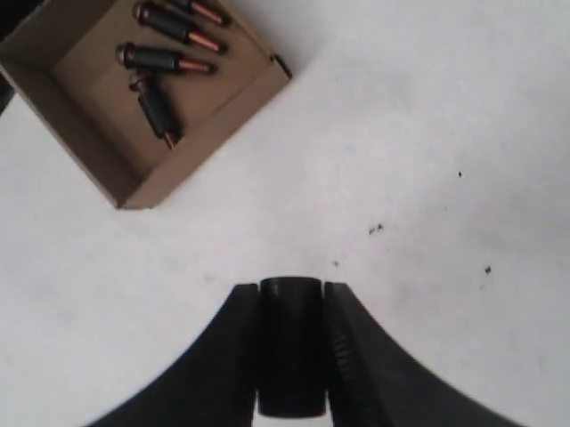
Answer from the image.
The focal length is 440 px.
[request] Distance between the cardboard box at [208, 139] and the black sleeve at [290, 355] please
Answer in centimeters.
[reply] 24.5
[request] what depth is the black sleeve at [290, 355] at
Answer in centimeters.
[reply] 10.6
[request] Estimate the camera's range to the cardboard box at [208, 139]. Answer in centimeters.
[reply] 33.0
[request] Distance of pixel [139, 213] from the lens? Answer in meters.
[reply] 0.360
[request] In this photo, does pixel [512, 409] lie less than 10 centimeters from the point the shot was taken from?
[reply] no
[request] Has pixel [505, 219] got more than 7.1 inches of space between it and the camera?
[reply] yes
